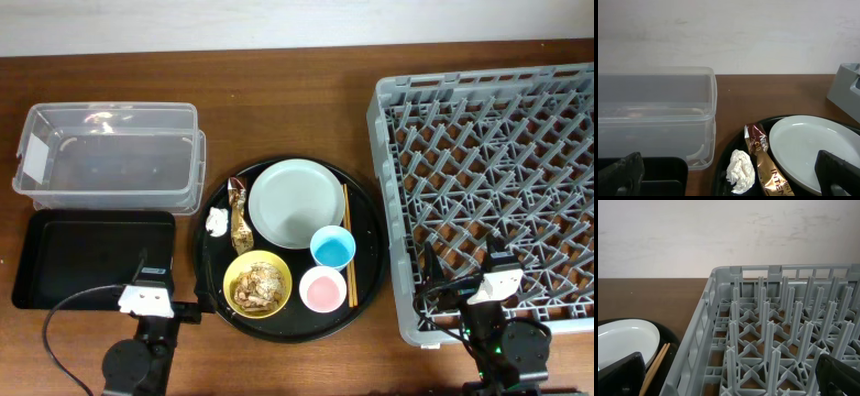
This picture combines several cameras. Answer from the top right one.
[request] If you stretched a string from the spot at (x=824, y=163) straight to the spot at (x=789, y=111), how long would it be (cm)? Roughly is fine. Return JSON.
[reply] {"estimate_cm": 38}
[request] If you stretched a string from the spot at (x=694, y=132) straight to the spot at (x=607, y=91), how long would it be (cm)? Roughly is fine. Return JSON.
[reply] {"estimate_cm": 28}
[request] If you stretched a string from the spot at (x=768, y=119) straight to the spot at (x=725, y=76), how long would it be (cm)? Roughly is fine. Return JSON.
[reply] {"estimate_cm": 29}
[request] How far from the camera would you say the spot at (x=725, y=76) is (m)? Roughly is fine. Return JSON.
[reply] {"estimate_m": 0.63}
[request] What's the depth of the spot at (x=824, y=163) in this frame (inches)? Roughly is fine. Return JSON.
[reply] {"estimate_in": 3}
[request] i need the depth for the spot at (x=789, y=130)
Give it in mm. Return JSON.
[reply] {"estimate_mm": 375}
